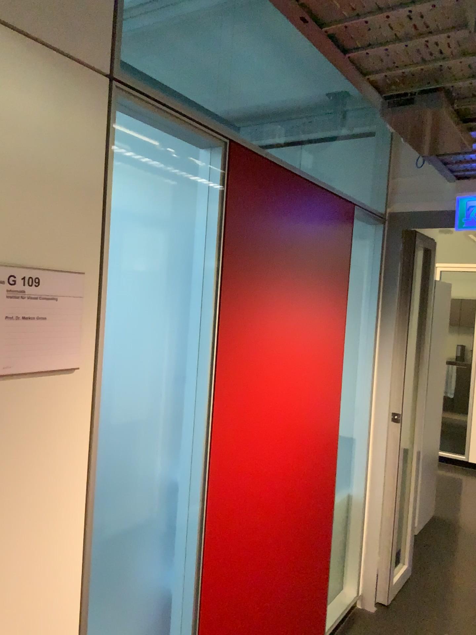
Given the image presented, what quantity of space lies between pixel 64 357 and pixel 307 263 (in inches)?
47.2

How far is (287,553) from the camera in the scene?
213cm

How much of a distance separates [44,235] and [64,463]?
49 centimetres

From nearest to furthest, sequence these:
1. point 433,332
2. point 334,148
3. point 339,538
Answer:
1. point 339,538
2. point 334,148
3. point 433,332

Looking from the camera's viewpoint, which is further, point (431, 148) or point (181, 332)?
point (431, 148)

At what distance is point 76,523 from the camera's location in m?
1.19

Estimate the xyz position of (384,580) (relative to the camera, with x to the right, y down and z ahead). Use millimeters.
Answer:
(830, 1520, 2984)

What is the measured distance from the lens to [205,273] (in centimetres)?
160

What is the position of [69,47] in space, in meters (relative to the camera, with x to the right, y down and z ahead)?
(-0.35, -0.54, 1.09)

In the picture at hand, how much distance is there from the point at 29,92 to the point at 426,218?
2.25 metres

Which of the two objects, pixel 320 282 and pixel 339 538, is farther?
pixel 339 538

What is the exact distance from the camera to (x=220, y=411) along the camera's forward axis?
168 cm

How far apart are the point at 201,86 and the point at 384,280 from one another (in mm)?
1846

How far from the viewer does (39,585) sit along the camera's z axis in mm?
1117

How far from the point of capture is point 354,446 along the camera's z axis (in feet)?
9.54

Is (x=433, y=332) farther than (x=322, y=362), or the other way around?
(x=433, y=332)

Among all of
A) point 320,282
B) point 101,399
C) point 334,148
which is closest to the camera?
point 101,399

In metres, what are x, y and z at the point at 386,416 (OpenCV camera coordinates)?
(0.83, 0.59, 2.92)

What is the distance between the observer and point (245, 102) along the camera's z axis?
3.42 meters

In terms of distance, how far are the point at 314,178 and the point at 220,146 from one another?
5.03 ft

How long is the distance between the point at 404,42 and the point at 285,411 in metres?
1.29

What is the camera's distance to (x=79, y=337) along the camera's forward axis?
1.16 metres

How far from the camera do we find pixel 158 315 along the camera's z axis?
1550 millimetres
